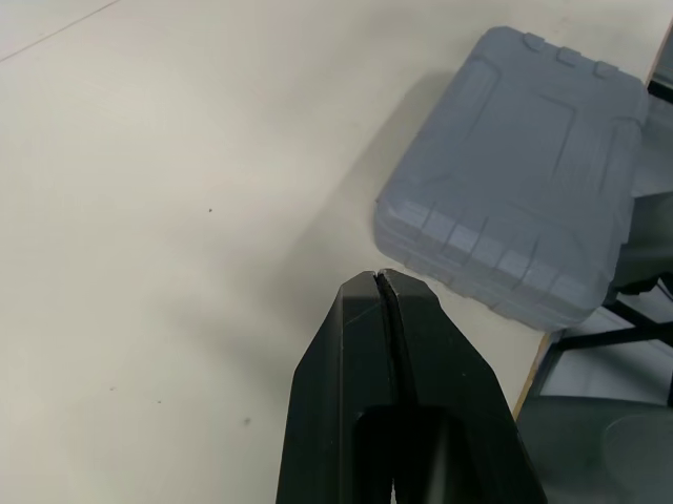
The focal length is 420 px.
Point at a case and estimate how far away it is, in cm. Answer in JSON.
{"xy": [515, 210], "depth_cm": 20.6}
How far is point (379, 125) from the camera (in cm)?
27.3
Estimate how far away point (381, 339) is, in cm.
6.6
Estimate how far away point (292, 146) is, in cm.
25.9
